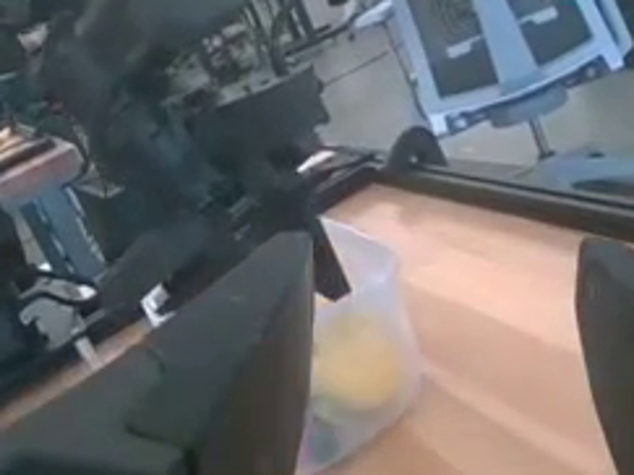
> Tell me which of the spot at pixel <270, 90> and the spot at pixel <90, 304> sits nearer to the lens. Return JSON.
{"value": "spot at pixel <270, 90>"}
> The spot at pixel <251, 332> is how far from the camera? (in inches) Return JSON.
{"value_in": 3.1}
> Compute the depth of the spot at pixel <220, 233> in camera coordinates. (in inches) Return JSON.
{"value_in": 16.4}
